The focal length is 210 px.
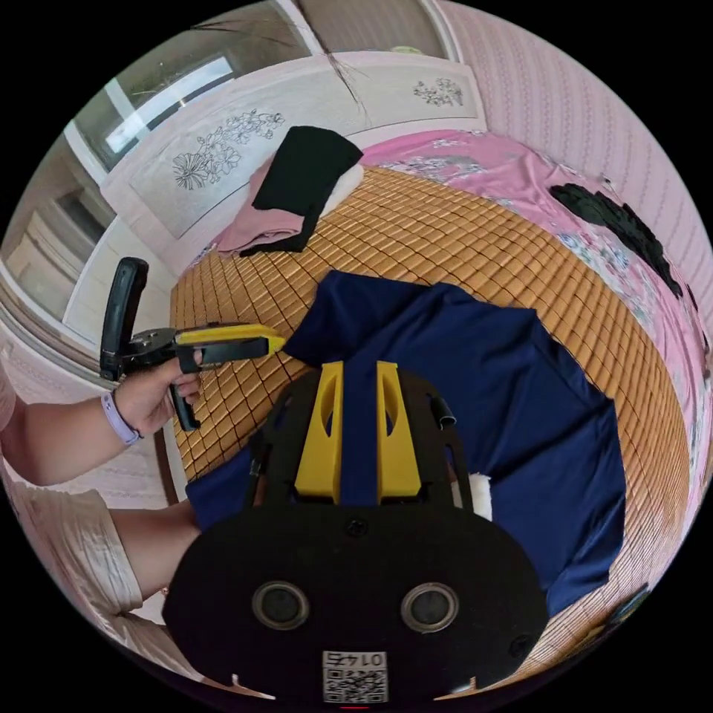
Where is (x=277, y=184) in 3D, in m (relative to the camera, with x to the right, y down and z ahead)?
(-0.194, -0.438, 0.373)

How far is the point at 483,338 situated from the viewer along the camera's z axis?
23.3cm

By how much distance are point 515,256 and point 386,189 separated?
0.390 m

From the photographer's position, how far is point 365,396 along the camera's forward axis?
0.243 m

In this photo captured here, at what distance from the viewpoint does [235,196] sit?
1.759ft

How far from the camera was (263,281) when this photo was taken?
15.77 inches

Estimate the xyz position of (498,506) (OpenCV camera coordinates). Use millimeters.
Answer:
(155, 155, 164)

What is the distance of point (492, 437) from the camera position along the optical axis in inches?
7.71

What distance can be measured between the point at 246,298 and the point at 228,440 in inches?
11.16

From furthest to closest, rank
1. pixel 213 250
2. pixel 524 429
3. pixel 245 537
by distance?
pixel 213 250 > pixel 524 429 > pixel 245 537

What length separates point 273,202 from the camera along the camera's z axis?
382 mm

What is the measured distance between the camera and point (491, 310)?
237mm

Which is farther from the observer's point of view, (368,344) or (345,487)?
(368,344)

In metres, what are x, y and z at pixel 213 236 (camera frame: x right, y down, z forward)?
(-0.552, -0.490, 0.597)

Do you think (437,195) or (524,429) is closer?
(524,429)

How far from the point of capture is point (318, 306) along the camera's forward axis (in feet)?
1.063

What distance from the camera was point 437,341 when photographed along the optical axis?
24.6cm

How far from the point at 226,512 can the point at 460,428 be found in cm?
34.6

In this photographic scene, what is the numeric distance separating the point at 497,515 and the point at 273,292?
49.1 cm

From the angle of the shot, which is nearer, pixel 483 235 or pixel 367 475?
pixel 367 475

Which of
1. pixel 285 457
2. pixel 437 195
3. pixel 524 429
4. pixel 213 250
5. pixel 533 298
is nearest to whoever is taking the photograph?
pixel 285 457

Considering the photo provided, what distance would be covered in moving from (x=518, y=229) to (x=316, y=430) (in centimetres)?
51.3

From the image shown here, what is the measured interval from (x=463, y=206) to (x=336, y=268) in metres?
0.334
